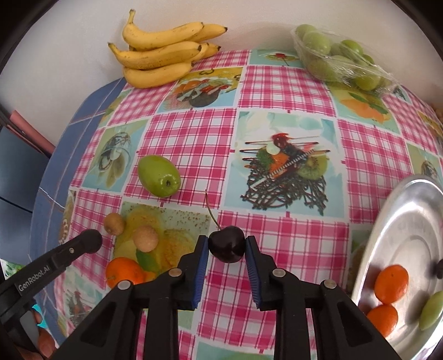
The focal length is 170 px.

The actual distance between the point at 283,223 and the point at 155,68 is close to 33.0 cm.
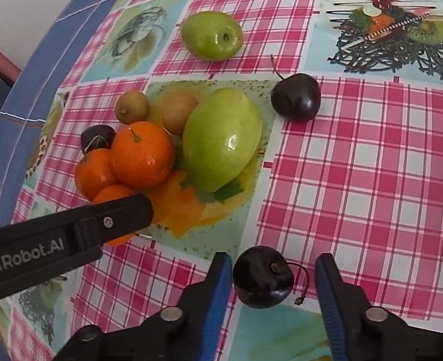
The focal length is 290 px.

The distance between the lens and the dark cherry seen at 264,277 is 11.4 cm.
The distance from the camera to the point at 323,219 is 13.1 cm.
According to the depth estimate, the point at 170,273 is 15.8 cm from the camera.
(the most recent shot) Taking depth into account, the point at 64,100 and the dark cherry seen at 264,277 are 30.1 cm apart.
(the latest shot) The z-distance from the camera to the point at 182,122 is 16.9 cm.
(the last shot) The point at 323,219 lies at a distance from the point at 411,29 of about 14.3 cm.
